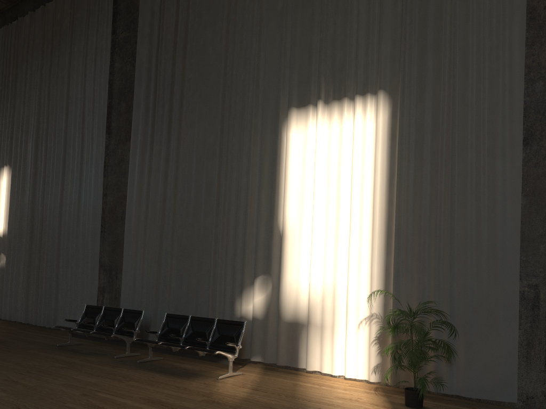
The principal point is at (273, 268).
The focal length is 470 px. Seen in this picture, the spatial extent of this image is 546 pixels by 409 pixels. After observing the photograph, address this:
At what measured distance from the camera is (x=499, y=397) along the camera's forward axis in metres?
5.98

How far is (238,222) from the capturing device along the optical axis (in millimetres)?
8477

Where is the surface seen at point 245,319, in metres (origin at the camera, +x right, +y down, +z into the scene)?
(-0.50, 0.92, 8.29)

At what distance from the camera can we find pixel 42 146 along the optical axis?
1239 cm

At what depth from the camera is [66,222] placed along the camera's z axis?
37.7 feet

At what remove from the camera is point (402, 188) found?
684 centimetres

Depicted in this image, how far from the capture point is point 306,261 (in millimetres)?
7699

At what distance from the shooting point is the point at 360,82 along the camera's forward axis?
729 cm

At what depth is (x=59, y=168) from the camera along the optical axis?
39.1ft

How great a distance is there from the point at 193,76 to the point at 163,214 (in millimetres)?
2811

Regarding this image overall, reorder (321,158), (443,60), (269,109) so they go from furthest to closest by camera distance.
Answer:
(269,109) → (321,158) → (443,60)

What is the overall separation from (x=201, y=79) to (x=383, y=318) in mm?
5842

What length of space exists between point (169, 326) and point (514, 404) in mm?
5460

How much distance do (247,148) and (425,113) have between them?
320 cm

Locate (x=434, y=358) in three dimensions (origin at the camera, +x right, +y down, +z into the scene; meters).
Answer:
(2.21, 1.24, 6.43)

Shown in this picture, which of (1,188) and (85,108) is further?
(1,188)

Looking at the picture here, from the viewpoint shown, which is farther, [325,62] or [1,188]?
[1,188]

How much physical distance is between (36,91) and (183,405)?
11051 mm

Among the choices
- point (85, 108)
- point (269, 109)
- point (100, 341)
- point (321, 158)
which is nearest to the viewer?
point (321, 158)

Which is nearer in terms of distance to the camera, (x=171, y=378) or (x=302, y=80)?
(x=171, y=378)

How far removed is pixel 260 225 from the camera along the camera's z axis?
8182 millimetres

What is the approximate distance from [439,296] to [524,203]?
5.31ft

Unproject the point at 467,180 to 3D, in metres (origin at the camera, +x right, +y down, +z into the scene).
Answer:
(2.61, -1.17, 6.30)
